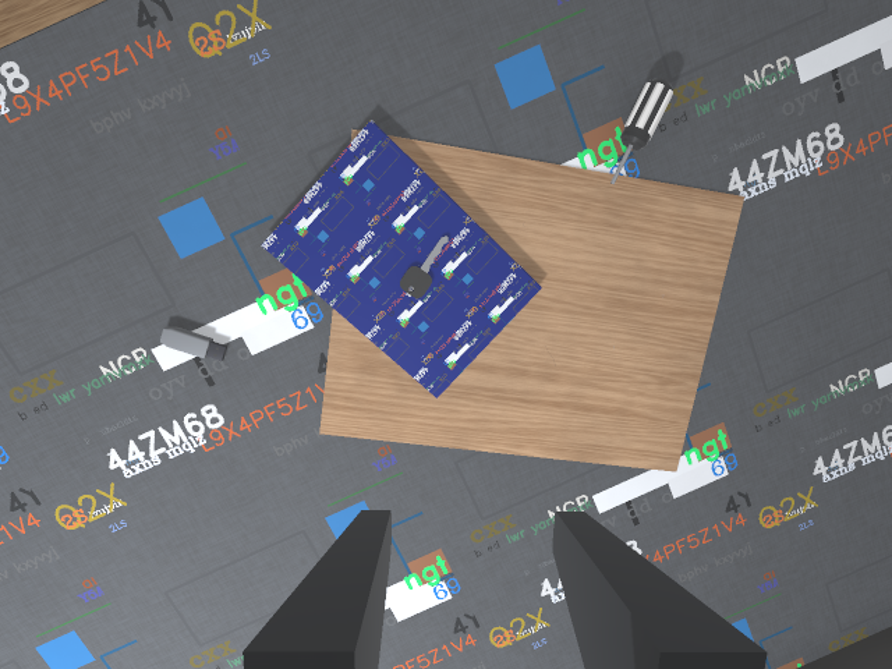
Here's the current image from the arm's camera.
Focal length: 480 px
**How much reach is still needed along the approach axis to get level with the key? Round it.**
Roughly 27 centimeters

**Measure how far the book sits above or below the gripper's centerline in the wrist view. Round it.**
Up 7 centimeters

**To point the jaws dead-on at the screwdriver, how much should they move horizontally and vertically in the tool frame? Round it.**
Right 14 centimeters and up 15 centimeters

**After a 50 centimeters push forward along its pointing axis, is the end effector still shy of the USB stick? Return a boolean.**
False

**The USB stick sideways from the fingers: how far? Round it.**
Left 19 centimeters

